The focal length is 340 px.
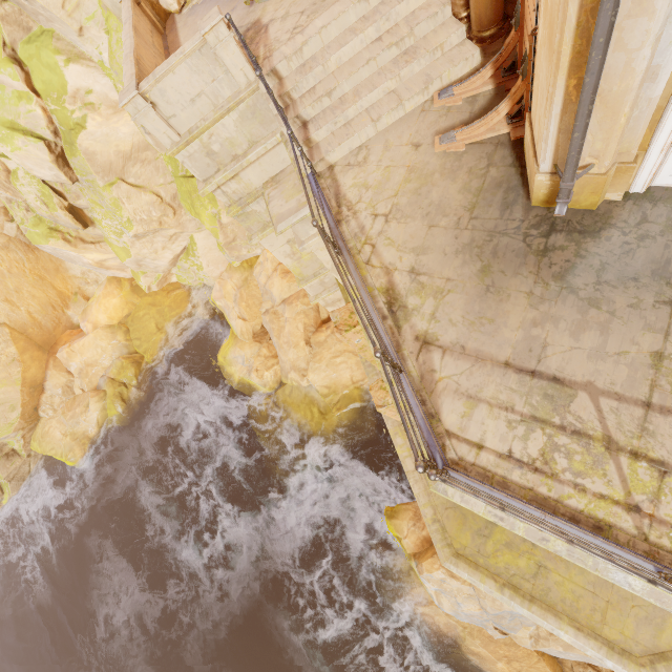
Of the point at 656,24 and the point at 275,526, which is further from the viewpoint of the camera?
the point at 275,526

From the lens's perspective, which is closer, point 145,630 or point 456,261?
point 456,261

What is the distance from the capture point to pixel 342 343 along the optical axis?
1353 cm

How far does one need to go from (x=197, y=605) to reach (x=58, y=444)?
12.0 m

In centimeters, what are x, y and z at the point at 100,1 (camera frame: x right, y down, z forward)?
(-700, -993, 998)

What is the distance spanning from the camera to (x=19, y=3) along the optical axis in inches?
392

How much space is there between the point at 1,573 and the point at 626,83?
32.5 meters

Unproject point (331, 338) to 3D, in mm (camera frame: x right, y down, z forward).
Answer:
(-193, 107, 13711)

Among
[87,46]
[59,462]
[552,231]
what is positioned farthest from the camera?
[59,462]

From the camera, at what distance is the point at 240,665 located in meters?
12.7

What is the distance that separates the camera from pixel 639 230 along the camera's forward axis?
399 centimetres

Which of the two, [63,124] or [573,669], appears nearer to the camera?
[573,669]

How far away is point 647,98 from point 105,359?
2280cm

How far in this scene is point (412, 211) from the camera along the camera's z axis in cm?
545

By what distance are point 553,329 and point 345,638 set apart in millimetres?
13096

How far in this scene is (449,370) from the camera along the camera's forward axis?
4.37 meters

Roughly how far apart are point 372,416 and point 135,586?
46.2 ft

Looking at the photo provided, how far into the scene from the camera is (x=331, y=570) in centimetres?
1245

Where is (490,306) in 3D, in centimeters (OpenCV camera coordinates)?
(204, -39, 443)

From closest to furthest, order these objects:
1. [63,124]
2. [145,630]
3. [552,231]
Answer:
[552,231] → [63,124] → [145,630]

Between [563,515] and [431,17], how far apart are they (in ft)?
25.7

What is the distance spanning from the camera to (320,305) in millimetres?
14594

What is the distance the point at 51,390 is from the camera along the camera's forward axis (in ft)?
61.8
